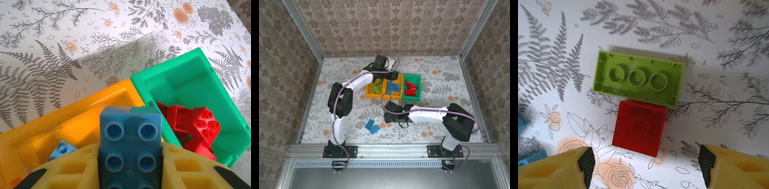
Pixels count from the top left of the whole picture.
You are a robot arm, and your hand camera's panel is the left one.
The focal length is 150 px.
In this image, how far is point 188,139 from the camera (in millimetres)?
224

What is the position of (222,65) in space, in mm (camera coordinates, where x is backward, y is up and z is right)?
(-343, 66, 216)

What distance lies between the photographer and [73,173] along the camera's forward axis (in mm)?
72

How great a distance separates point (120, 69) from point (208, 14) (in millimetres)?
305

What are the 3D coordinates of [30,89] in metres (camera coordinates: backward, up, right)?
(-0.189, 0.006, -0.120)

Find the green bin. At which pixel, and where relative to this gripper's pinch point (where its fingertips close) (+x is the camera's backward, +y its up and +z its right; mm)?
(188, 78), offset (-135, 58, 91)

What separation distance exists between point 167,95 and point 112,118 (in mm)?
198

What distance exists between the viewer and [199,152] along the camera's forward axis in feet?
0.598

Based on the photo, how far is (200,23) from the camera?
357 mm

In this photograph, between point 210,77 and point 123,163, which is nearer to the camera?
point 123,163

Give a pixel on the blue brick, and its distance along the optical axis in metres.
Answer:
[130, 145], 0.078 metres

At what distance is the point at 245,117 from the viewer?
12.67 inches

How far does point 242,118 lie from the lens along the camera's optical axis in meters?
0.197

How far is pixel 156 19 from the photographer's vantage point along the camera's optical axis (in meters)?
0.306

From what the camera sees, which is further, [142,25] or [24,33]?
[142,25]

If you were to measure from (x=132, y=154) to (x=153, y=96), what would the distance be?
0.579 feet

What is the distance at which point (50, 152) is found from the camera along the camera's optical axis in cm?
17.5

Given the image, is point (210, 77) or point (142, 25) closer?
point (210, 77)

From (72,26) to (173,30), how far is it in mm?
202

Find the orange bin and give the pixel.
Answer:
(90, 114)
